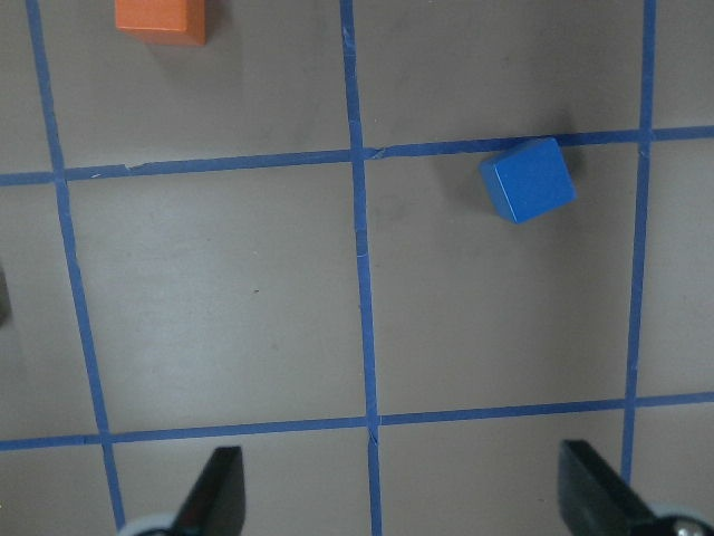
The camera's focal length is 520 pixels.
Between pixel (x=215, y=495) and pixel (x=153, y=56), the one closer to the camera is pixel (x=215, y=495).
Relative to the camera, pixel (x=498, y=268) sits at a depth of 17.6 in.
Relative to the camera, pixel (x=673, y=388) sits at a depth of 18.6 in.
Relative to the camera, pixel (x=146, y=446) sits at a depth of 18.7 in.
